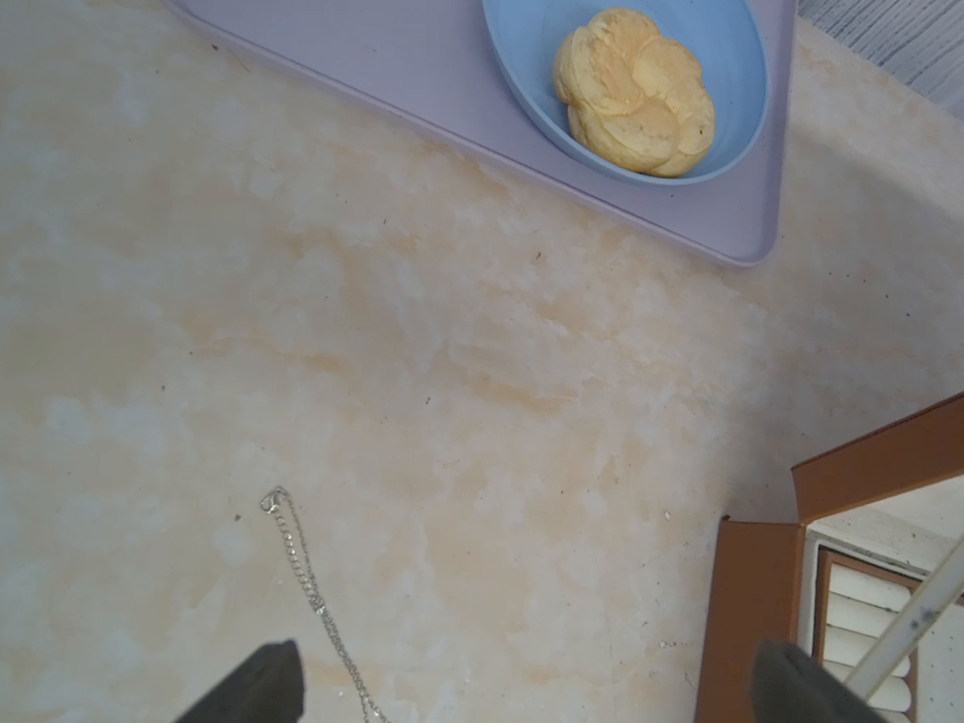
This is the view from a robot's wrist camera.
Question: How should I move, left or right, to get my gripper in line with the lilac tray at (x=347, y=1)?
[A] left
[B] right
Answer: [A]

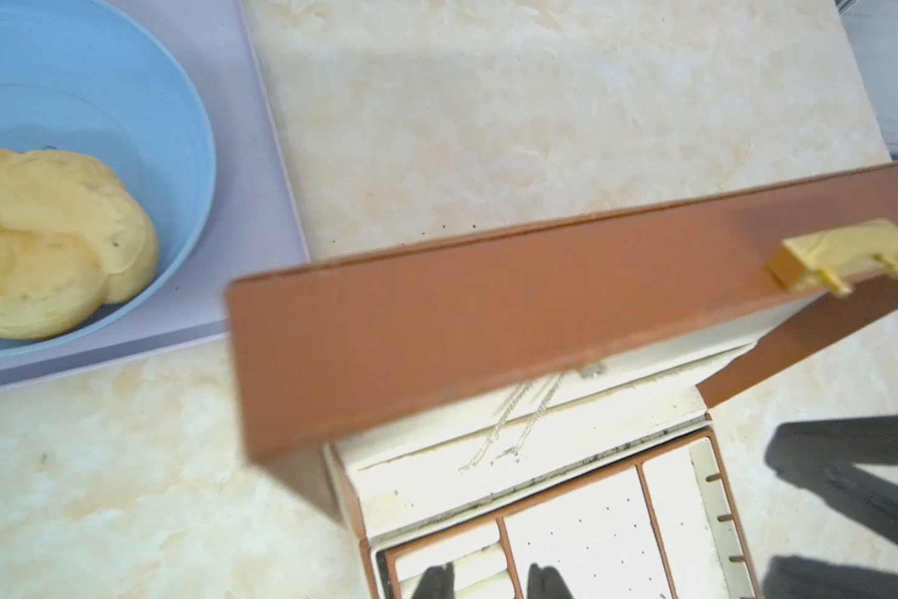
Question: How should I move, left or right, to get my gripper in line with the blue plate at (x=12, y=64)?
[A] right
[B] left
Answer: [B]

